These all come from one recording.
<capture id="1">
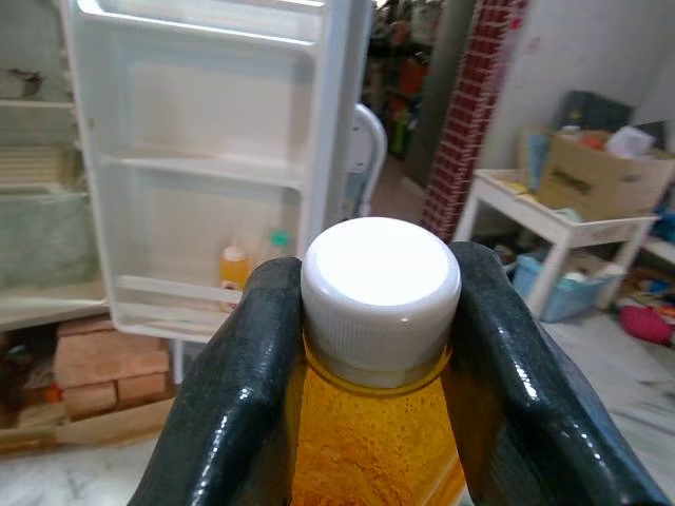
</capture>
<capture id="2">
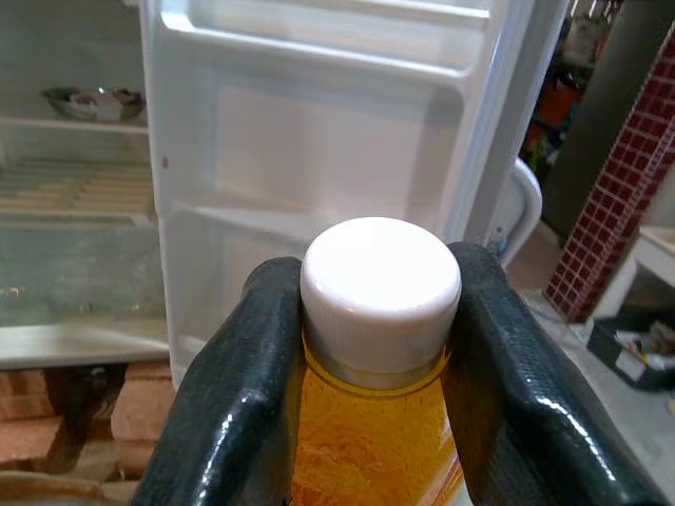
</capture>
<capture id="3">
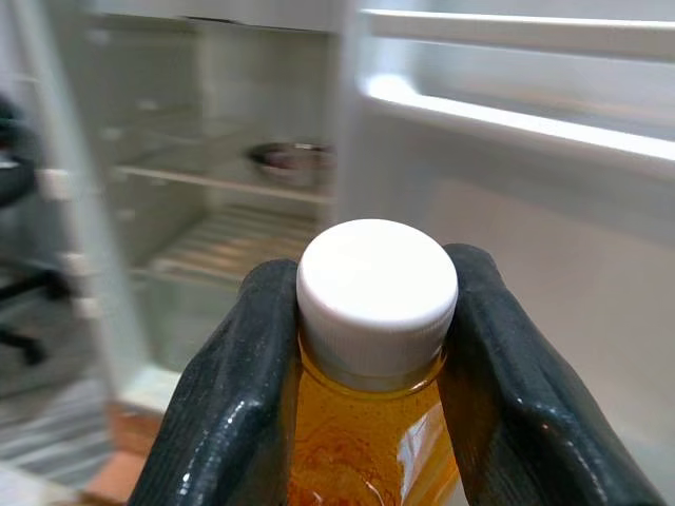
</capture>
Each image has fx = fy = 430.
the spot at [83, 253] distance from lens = 613 millimeters
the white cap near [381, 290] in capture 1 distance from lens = 69 millimeters
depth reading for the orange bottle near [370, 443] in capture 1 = 88 millimeters
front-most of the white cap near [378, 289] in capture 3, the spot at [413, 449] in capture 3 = the white cap near [378, 289] in capture 3
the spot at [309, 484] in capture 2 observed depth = 100 millimeters
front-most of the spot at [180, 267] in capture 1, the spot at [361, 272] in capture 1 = the spot at [361, 272] in capture 1
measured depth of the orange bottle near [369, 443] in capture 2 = 89 millimeters
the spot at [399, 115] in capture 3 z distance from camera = 286 millimeters
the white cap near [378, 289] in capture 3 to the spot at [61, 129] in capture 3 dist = 611 millimeters
